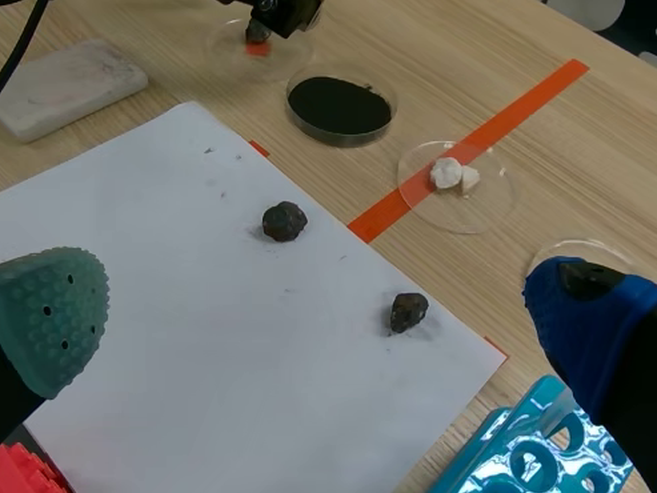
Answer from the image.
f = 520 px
Is distance camera to pixel (164, 377) smaller than 0.4 metres? -> Yes.
How far is pixel (533, 184) from where the picture was taken? -> 0.390 metres.
depth of pixel (184, 439) -> 0.268 metres.
Work out how far pixel (91, 445) is from the camera's viewpoint. -> 0.264 metres.
Pixel (533, 333) — depth? -> 0.316 metres.
What is the distance between the camera and pixel (609, 136)? -> 0.429 metres.
Is pixel (563, 171) in excess of 1 metre from the lens? -> No.
What's the 3D distance pixel (184, 439) to pixel (563, 171)? -> 0.331 metres.
